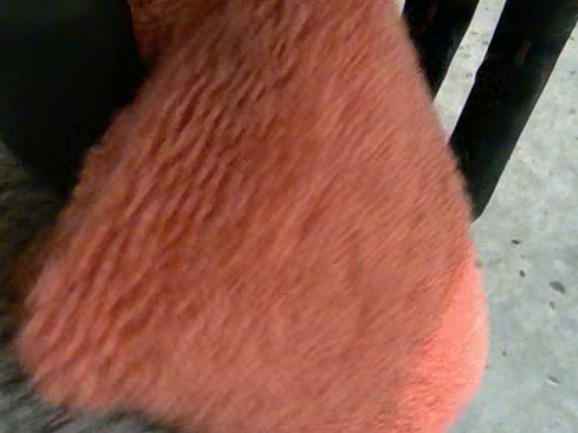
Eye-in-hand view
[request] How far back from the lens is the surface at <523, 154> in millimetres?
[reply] Its depth is about 494 millimeters.
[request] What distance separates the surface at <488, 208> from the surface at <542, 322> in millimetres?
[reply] 110 millimeters
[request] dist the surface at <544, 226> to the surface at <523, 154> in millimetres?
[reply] About 67 millimeters apart.
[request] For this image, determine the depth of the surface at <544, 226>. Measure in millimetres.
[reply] About 486 millimeters.
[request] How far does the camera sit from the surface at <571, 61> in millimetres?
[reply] Estimated at 496 millimeters.
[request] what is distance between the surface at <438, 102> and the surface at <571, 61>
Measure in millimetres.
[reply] It's about 124 millimeters.
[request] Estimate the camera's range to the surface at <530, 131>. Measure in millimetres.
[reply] Its depth is about 495 millimeters.
